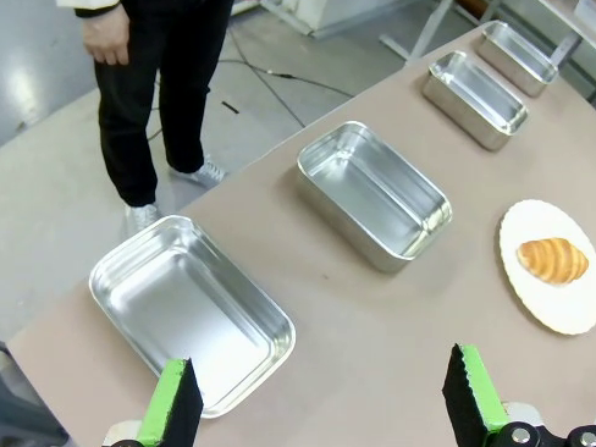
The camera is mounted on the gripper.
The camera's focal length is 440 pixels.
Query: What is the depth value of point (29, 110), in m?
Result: About 1.591 metres
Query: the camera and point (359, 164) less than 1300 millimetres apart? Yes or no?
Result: Yes
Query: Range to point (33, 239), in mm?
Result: About 1350 millimetres
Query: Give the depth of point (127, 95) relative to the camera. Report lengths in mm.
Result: About 981 millimetres
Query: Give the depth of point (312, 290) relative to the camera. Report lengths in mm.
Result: About 495 millimetres
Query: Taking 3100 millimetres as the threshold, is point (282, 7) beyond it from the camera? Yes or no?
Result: No
